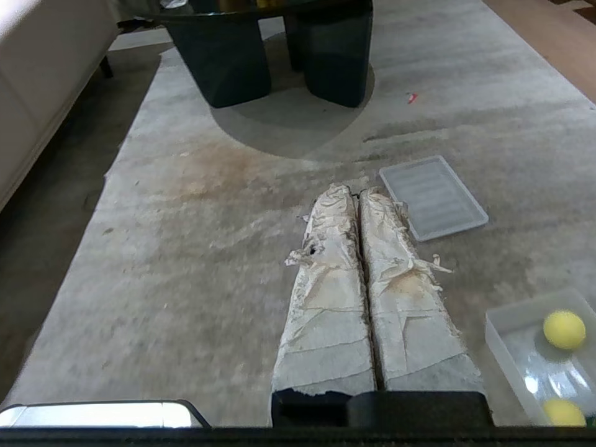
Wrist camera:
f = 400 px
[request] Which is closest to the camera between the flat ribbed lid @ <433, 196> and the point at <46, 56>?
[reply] flat ribbed lid @ <433, 196>
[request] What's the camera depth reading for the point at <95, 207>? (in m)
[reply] 1.18
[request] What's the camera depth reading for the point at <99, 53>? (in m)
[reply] 1.55
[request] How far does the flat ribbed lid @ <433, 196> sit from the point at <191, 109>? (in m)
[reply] 0.96
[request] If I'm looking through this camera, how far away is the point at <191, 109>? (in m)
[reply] 1.49
